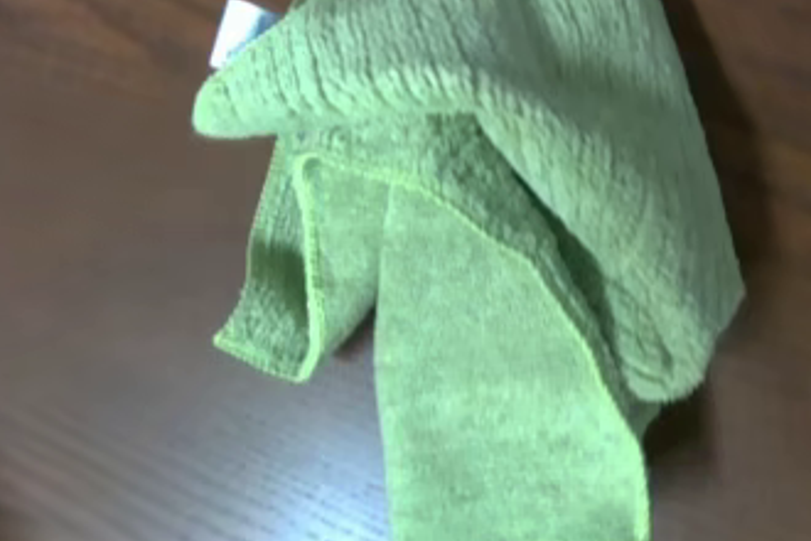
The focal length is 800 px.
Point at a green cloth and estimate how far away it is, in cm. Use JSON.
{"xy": [495, 200], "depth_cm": 20.3}
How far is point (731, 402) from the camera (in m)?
0.246
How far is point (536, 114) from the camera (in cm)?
18.6
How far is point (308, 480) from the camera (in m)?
0.284
